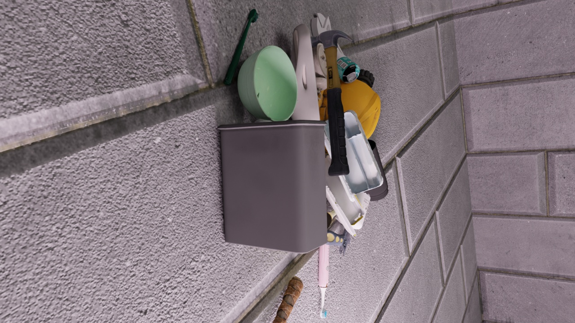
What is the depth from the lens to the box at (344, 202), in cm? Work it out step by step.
Edge pixels: (326, 176), (356, 235)
True span parallel to the image plane ≈ 16.9 cm
Span in the image = √((356 - 326)² + (235 - 176)²) = 66 px
Focal length ≈ 410 px
Depth = focal length × true span / span in the image = 410 × 16.9 / 66 = 105.0 cm
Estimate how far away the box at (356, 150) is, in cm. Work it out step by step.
Edge pixels: (344, 112), (387, 193)
True span parallel to the image plane ≈ 22.0 cm
Span in the image = √((387 - 344)² + (193 - 112)²) = 92 px
Depth = focal length × true span / span in the image = 410 × 22.0 / 92 = 98.0 cm
